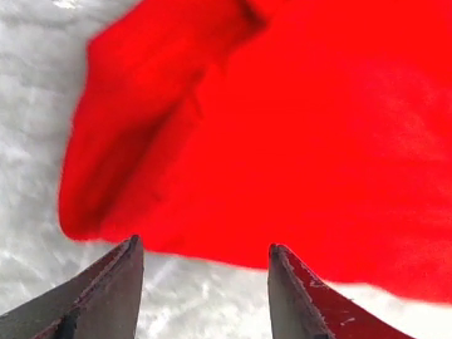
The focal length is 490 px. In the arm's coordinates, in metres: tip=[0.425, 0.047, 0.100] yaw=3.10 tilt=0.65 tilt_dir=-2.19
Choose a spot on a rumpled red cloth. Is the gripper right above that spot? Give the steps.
Rumpled red cloth: pixel (377, 104)
Spot straight below the gripper: (144, 177)
Error right in the image ≈ 0.114 m
Error up in the image ≈ 0.028 m
Image right, in the arm's axes = (cos(yaw), sin(yaw)) = (cos(3.10), sin(3.10)) = (-0.999, 0.042)
Image up, in the arm's axes = (-sin(yaw), cos(yaw)) = (-0.042, -0.999)
Move = error right × image right + error up × image up = 0.114 × (-0.999, 0.042) + 0.028 × (-0.042, -0.999) = (-0.115, -0.023) m
Target = tip + move = (0.425, 0.047) + (-0.115, -0.023) = (0.310, 0.024) m
Distance to move = √((-0.115)² + (-0.023)²) = 0.117 m
Lined up (within 0.02 m)? 0.117 ≥ 0.02, so no
